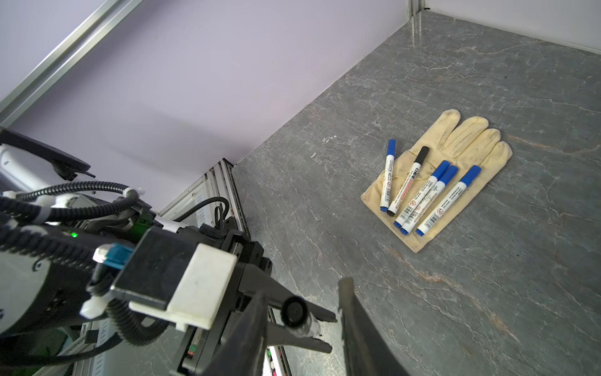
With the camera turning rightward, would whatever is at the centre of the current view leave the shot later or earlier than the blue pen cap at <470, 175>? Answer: Earlier.
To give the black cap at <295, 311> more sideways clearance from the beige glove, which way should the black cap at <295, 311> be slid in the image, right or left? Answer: Left.
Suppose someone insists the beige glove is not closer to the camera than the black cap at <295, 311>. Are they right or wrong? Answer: Right.
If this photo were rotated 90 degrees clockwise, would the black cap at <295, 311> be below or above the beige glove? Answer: Above.
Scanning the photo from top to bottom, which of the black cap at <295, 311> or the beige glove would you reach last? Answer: The black cap.
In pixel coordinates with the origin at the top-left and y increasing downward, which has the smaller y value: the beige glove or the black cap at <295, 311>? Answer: The beige glove.
